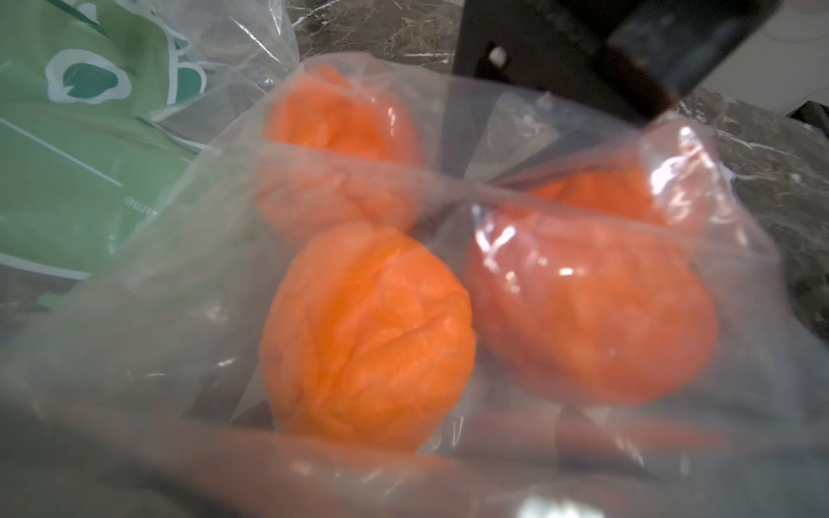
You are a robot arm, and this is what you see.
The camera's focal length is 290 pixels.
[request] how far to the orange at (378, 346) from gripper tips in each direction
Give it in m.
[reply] Approximately 0.009m to the left, 0.031m up and 0.001m back.
